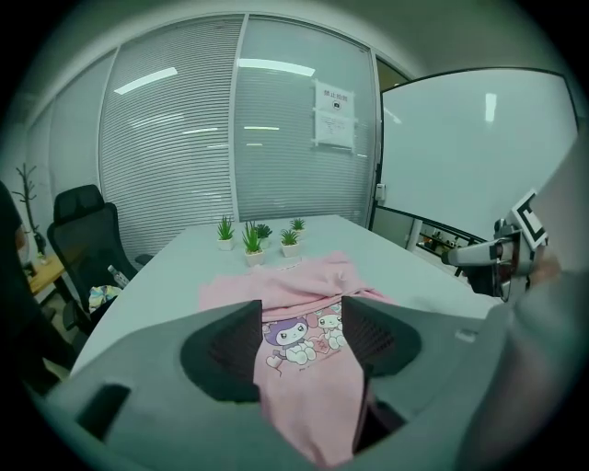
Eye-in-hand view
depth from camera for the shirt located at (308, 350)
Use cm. 18.2
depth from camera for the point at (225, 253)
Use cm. 47.0
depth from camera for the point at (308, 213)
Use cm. 101.2
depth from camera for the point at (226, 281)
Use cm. 32.9
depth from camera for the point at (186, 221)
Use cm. 76.1
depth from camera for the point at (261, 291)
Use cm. 28.6
